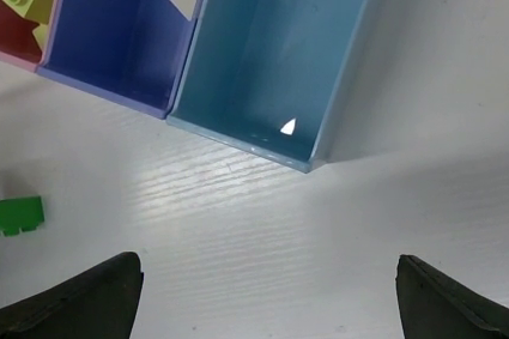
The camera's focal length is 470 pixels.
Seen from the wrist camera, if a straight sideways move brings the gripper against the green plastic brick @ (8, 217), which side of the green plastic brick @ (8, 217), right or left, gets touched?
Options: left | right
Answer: right
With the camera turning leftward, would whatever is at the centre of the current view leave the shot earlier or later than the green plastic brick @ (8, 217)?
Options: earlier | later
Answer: earlier
